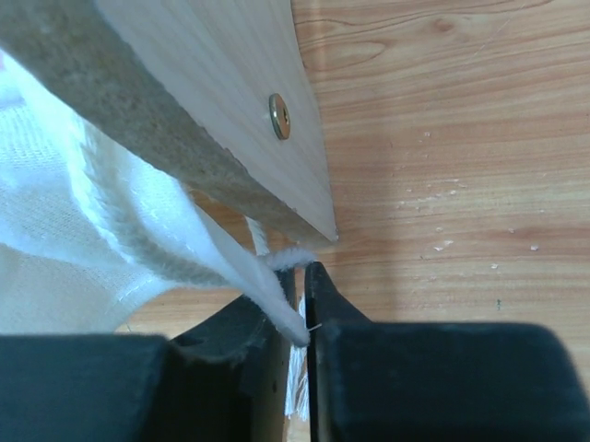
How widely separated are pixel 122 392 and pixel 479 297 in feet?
0.564

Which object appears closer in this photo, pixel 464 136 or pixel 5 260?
pixel 5 260

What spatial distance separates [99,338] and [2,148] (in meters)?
0.080

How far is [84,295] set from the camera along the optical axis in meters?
0.126

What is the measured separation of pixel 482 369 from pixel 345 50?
206mm

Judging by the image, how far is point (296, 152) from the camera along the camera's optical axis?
124 mm

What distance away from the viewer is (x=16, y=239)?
0.103 m

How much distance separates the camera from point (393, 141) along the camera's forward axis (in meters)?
0.194

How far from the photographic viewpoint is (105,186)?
84 mm

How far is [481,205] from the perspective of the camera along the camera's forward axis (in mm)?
179

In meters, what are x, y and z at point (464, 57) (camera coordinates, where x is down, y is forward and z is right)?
(-0.082, 0.193, 0.085)

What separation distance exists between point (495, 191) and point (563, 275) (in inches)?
1.83

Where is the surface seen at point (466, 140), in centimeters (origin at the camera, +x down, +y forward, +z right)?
(-3.9, 18.6, 8.3)

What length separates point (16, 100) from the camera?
0.091m

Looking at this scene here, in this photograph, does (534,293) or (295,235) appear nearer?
(295,235)

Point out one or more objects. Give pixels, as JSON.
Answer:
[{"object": "white cord", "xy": [283, 259]}]

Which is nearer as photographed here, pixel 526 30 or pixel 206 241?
pixel 206 241

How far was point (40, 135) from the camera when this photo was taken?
0.299 ft
